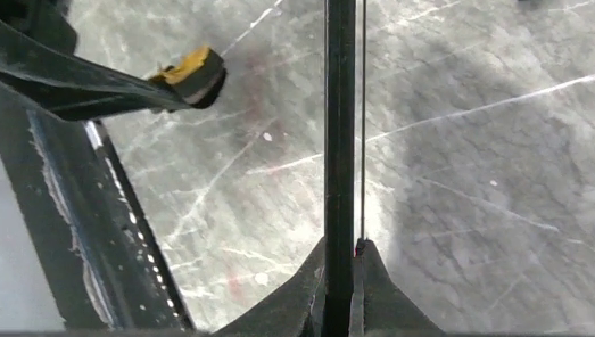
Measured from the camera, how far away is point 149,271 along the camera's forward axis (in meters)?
0.426

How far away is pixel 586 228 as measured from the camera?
26.4 cm

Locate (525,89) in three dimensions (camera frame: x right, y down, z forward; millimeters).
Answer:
(141, -49, 292)

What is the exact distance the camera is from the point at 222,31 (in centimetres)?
41.9

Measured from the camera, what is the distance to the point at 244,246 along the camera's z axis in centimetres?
38.3

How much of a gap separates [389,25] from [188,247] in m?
0.232

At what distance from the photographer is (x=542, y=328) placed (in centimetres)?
27.0

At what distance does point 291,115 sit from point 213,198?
9.3cm

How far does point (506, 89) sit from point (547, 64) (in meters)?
0.028

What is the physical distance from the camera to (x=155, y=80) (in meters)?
0.319

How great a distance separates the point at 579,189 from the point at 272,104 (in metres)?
0.225

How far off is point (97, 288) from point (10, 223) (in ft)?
0.453

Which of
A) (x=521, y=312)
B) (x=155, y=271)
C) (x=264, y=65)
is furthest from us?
(x=155, y=271)

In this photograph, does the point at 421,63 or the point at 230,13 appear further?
the point at 230,13

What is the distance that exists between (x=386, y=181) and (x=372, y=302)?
0.800 ft

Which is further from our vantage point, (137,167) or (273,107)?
(137,167)

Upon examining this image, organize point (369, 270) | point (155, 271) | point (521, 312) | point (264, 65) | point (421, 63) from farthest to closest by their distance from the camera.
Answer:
point (155, 271) → point (264, 65) → point (421, 63) → point (521, 312) → point (369, 270)

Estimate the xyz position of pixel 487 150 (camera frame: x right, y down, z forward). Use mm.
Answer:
(120, -11, 299)

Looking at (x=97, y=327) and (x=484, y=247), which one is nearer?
(x=484, y=247)

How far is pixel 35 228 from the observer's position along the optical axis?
0.499 m

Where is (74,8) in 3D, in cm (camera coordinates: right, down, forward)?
(-21.3, -15.4, 51.6)

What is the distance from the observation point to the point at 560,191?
0.899 ft

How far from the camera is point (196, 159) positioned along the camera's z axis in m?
0.417
